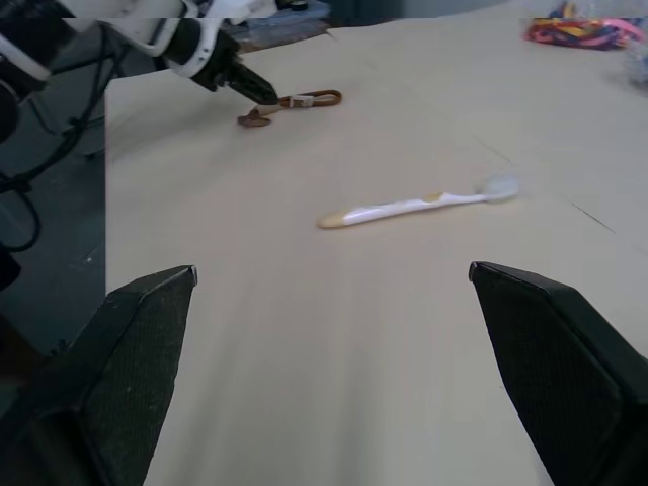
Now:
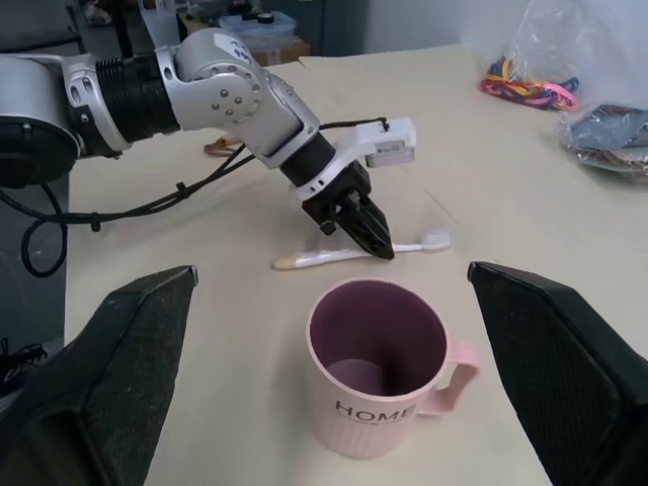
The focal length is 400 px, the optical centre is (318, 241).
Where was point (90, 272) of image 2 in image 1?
[128, 247]
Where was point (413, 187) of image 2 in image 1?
[465, 139]
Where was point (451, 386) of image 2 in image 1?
hidden
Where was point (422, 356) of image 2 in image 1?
hidden
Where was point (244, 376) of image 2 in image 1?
[297, 340]
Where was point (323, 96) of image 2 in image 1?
[356, 62]
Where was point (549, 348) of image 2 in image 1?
on the gripper
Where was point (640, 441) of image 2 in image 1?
on the gripper
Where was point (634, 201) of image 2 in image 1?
out of view
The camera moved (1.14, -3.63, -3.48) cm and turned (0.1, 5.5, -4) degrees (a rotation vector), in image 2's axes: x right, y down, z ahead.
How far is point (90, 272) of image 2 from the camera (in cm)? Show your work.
Match in image 1: (128, 247)
Lens distortion: small
Corrected for the turn = (128, 247) rotated by (-0.1, -5.5, 4) degrees = (79, 233)
Shift in y = 233 - 272 = -39 px
Pixels from centre = 233 - 241 = -8 px
Depth = (focal length × move down - pixels from centre × move ahead) / shift = (400 × (-3.63) - (-8) × (-3.48)) / (-39) = (-1452 - 27.84) / (-39) = -1479.84 / (-39) = 37.9 cm
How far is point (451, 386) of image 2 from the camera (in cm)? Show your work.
Match in image 1: hidden, so can't triangulate
Depth by eye ≈ 25.1 cm
